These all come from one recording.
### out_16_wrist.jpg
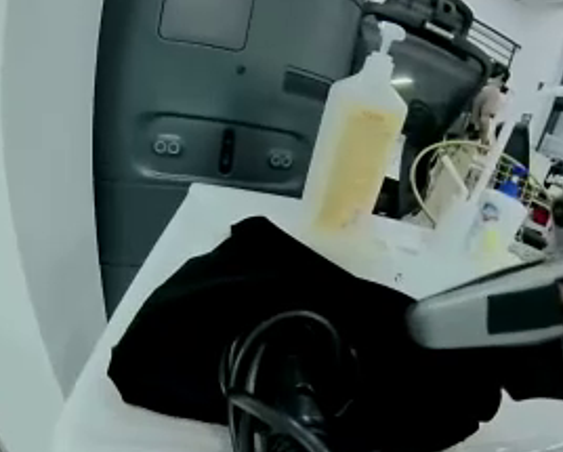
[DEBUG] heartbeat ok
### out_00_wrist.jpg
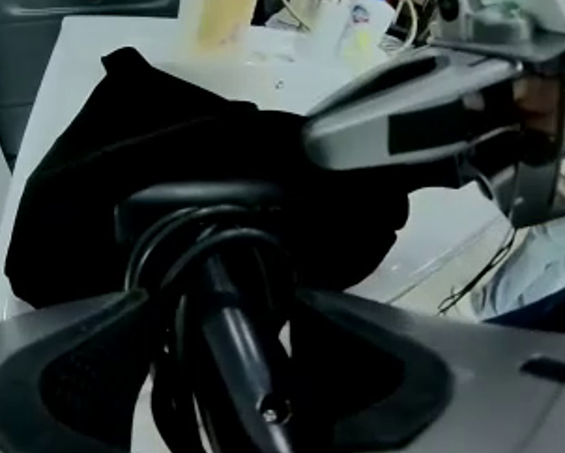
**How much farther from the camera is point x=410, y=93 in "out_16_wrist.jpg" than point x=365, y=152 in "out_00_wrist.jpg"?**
882 mm.

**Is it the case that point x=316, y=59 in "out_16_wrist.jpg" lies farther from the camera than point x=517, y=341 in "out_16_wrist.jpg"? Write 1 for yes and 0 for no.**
1

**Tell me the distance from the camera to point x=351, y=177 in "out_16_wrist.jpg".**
~441 mm.

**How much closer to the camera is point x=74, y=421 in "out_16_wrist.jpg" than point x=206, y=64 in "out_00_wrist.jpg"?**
226 mm.

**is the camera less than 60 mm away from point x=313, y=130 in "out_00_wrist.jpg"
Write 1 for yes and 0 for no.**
0

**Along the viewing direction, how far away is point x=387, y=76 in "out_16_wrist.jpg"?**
~409 mm.

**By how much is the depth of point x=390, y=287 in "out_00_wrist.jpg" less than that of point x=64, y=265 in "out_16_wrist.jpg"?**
259 mm.

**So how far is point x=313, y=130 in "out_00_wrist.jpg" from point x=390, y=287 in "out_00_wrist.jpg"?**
~130 mm.

